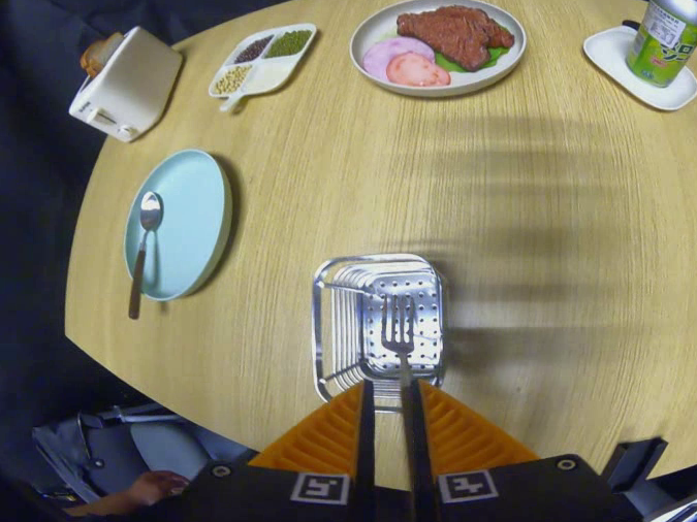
### How much farther away does the pale blue plate @ column 197, row 220 sit than the round wooden table @ column 546, row 204?
(a) 0.440 metres
(b) 0.241 metres
(c) 0.073 metres
(d) 0.132 metres
d

### Which of these two is further from the camera: point column 570, row 232, the spoon @ column 144, row 246?
(a) the spoon @ column 144, row 246
(b) point column 570, row 232
a

### Find the real distance, not the image one, between the round wooden table @ column 546, row 204 and point column 413, row 5.
(a) 0.341 metres
(b) 0.217 metres
(c) 0.535 metres
a

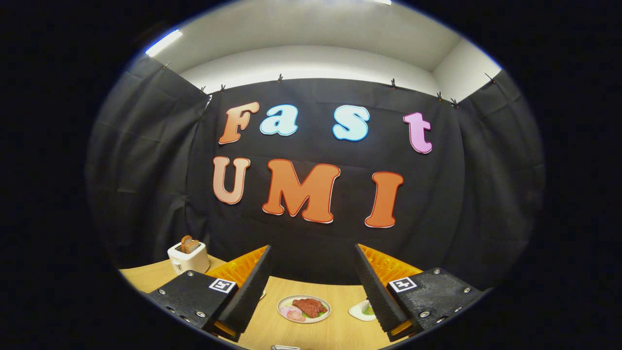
### Which of these two is further from the camera: point column 427, row 218, the wooden table @ column 340, row 294?
(a) point column 427, row 218
(b) the wooden table @ column 340, row 294
a

### Find the real distance, not the image one, between the wooden table @ column 340, row 294 and point column 427, row 218.
(a) 0.319 metres
(b) 0.621 metres
b

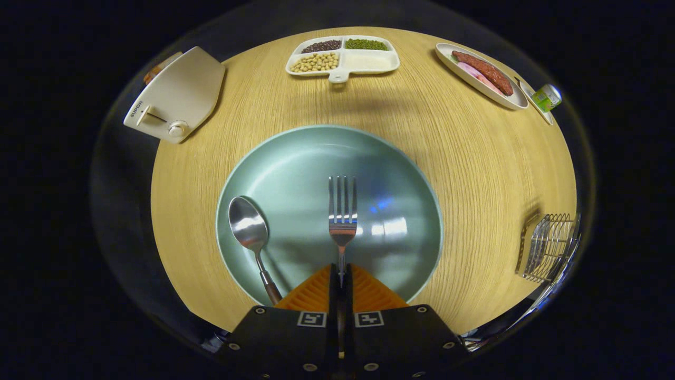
### Which of these two is further from the camera: the green plate @ column 296, row 158, point column 310, row 81?
(a) point column 310, row 81
(b) the green plate @ column 296, row 158
a

### Find the real distance, not the image one, between the green plate @ column 296, row 158 and the table @ column 474, row 174.
(a) 0.078 metres
(b) 0.121 metres
(c) 0.188 metres
c

